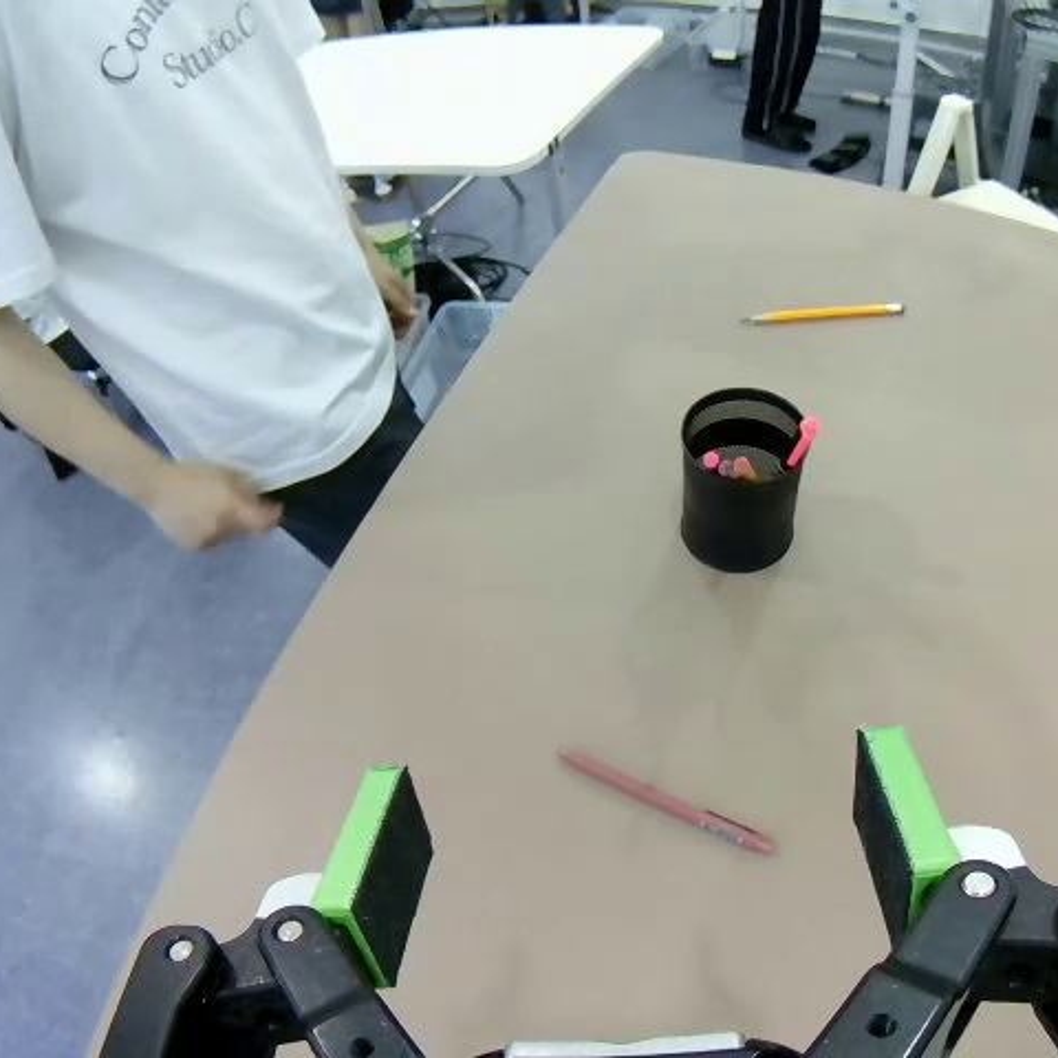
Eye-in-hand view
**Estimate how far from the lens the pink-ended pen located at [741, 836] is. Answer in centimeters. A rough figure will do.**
44

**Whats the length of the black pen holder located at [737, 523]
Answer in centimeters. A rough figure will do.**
12

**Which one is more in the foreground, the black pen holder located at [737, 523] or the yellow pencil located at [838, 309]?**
black pen holder

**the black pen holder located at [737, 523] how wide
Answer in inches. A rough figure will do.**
3

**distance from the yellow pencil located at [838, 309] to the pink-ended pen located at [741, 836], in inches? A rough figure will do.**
19

